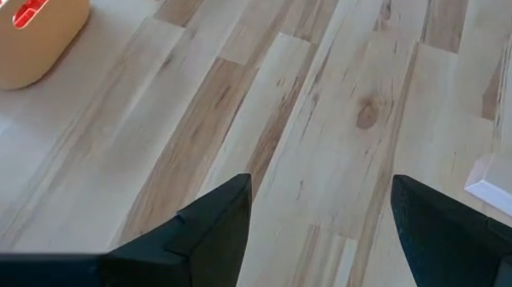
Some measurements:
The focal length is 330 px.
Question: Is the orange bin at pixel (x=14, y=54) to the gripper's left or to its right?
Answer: left

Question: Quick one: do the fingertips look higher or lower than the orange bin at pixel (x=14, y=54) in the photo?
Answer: lower

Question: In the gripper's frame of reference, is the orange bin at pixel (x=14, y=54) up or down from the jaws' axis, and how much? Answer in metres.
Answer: 0.026 metres up

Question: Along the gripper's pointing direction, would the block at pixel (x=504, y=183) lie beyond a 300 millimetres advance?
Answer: no

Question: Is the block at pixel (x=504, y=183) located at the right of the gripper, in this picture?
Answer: yes

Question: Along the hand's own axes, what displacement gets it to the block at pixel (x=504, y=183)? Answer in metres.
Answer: 0.145 metres right; 0.064 metres down; 0.123 metres forward

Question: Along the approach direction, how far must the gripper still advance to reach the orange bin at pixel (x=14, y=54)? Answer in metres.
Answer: 0.170 metres

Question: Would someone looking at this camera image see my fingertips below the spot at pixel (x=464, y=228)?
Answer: no

